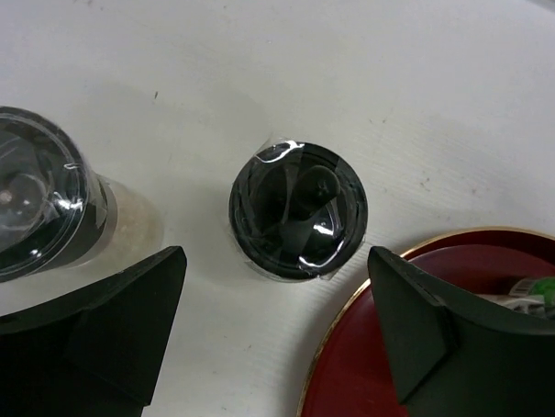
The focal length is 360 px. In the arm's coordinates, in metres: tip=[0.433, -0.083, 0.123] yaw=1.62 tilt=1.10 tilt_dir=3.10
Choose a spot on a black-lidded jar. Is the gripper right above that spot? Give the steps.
Black-lidded jar: at (298, 200)
Where the gripper would land: (275, 255)
Gap right in the picture ≈ 0.005 m
Gap up in the picture ≈ 0.017 m
Picture right, in the arm's axes = (cos(yaw), sin(yaw)) = (cos(1.62), sin(1.62)) = (-0.049, 0.999)
Picture up, in the arm's axes = (-sin(yaw), cos(yaw)) = (-0.999, -0.049)
Move = gap right * picture right + gap up * picture up = 0.005 * (-0.049, 0.999) + 0.017 * (-0.999, -0.049) = (-0.017, 0.004) m
Target = tip + move = (0.433, -0.083) + (-0.017, 0.004) = (0.416, -0.079) m
Distance to move = sqrt((-0.017)^2 + 0.004^2) = 0.017 m
Lined up (within 0.02 m)? 0.017 < 0.02, so yes
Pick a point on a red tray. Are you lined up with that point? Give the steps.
Red tray: at (349, 393)
Where the gripper would land: (275, 255)
Gap right in the picture ≈ 0.066 m
Gap up in the picture ≈ -0.084 m
Picture right, in the arm's axes = (cos(yaw), sin(yaw)) = (cos(1.62), sin(1.62)) = (-0.049, 0.999)
Picture up, in the arm's axes = (-sin(yaw), cos(yaw)) = (-0.999, -0.049)
Move = gap right * picture right + gap up * picture up = 0.066 * (-0.049, 0.999) + (-0.084) * (-0.999, -0.049) = (0.081, 0.070) m
Target = tip + move = (0.433, -0.083) + (0.081, 0.070) = (0.514, -0.013) m
Distance to move = sqrt(0.081^2 + 0.070^2) = 0.107 m
Lined up (within 0.02 m)? 0.107 >= 0.02, so no
